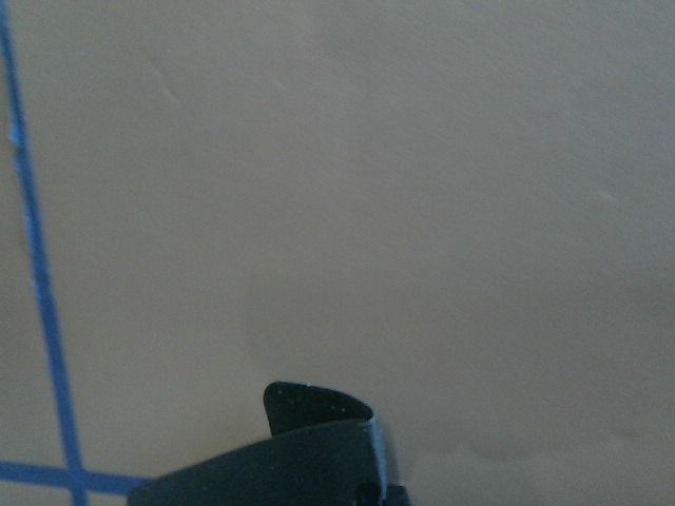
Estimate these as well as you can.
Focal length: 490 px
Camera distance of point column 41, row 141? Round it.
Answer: 8 inches.
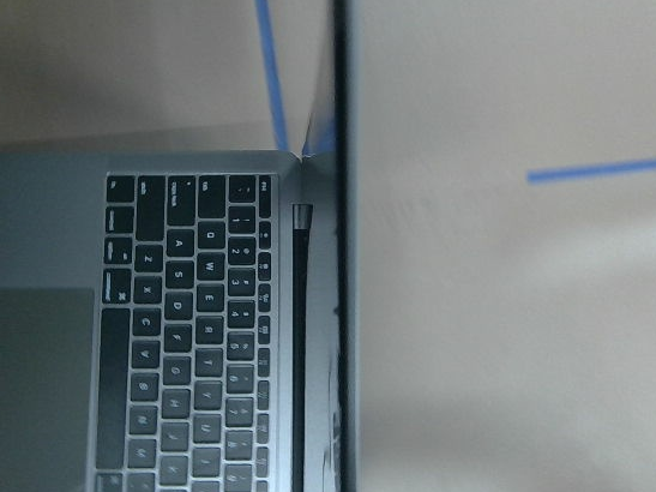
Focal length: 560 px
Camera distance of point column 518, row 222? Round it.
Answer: 18 inches.
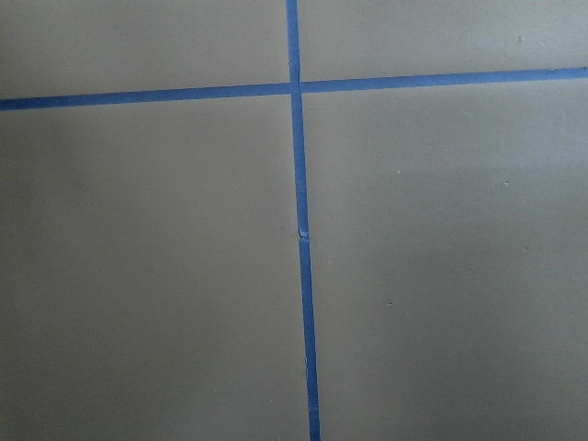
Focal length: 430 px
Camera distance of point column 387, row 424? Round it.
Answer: 16 inches.
